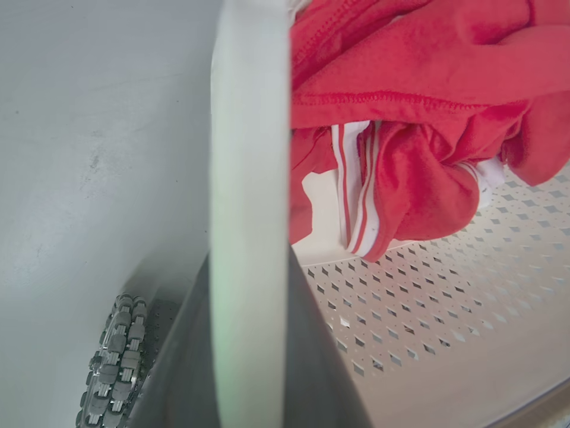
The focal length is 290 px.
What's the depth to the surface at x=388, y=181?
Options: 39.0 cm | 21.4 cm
21.4 cm
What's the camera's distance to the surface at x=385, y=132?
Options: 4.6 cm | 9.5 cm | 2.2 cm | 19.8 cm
19.8 cm
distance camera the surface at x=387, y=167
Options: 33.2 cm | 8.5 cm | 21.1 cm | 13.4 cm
21.1 cm
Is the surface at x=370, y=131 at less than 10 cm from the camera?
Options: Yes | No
No
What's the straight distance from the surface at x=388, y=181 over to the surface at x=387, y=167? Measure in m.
0.010 m
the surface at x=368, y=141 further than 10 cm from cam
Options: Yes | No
Yes
